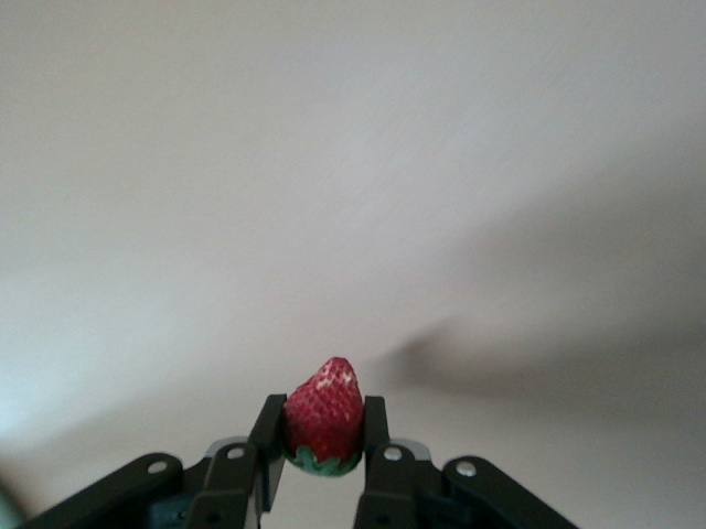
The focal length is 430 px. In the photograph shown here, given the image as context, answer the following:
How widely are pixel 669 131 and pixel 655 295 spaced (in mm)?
59

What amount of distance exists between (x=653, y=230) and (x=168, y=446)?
0.996 feet

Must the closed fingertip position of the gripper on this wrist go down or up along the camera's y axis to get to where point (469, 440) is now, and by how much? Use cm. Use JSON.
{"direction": "down", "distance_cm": 2.2}

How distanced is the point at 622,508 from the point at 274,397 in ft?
0.504

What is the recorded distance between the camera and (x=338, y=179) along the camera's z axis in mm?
204

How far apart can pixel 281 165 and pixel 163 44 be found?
99 mm

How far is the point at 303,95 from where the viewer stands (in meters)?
0.204

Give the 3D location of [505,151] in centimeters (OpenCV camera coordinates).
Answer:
(6.1, -4.6, 17.2)

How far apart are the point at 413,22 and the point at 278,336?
0.166 meters

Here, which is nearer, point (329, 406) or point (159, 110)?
point (329, 406)

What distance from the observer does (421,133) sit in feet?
0.607

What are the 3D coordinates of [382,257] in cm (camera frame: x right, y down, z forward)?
(1.2, -0.4, 20.3)

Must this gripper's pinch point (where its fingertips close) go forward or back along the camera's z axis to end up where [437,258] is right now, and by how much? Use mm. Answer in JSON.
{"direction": "forward", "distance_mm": 28}

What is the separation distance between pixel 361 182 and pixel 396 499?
0.140 meters

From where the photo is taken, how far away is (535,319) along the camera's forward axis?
179 mm

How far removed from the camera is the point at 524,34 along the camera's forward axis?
0.161 metres

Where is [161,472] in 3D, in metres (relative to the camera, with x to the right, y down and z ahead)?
(-0.049, 0.053, 0.108)

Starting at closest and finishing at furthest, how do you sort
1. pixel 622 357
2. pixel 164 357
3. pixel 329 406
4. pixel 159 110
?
pixel 329 406 < pixel 622 357 < pixel 159 110 < pixel 164 357

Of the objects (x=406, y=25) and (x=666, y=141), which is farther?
(x=406, y=25)

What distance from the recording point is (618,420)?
0.567 ft

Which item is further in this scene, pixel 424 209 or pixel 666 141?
pixel 424 209

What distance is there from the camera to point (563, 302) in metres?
0.174

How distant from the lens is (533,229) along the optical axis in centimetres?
17.3

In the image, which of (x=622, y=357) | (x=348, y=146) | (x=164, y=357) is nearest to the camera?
(x=622, y=357)

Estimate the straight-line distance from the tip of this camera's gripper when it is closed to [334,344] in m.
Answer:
0.060

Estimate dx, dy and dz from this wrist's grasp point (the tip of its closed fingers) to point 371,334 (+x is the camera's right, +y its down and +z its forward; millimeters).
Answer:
(18, -26, 48)

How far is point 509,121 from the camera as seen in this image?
169 millimetres
